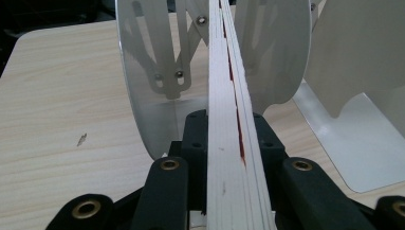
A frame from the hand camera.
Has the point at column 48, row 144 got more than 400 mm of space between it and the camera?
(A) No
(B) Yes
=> A
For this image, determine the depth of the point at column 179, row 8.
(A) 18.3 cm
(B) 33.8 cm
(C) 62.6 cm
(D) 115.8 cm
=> A
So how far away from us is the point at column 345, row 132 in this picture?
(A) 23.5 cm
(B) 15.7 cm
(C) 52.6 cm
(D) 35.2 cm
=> A
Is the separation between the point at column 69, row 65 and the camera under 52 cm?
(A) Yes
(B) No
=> A
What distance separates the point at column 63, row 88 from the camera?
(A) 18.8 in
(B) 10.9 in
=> B
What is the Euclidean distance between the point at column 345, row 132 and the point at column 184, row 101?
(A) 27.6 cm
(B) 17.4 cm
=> B
